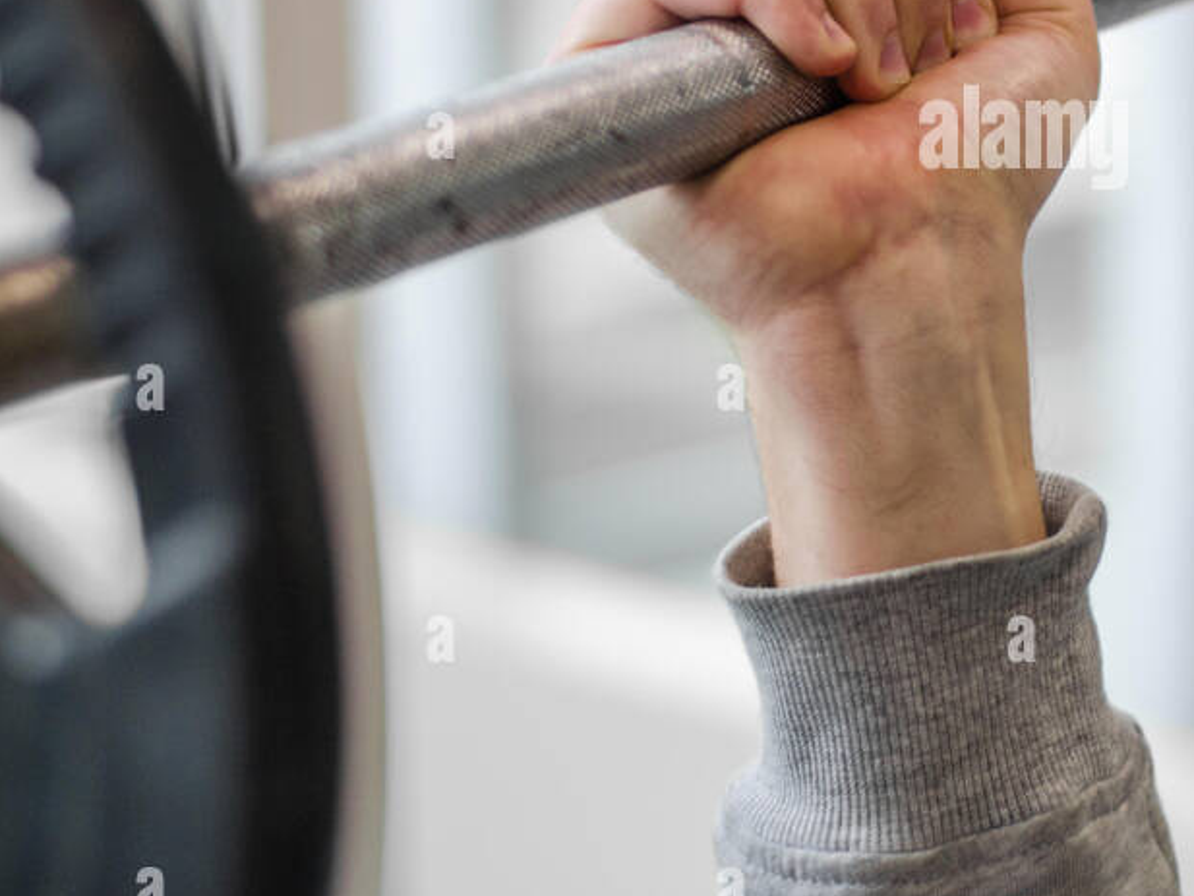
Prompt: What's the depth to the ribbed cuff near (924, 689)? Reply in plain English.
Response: Looking through the camera, the ribbed cuff near (924, 689) is about 33.6 inches away.

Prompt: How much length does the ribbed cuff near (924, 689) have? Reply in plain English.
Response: In real life, the ribbed cuff near (924, 689) is about 3.7 inches long.

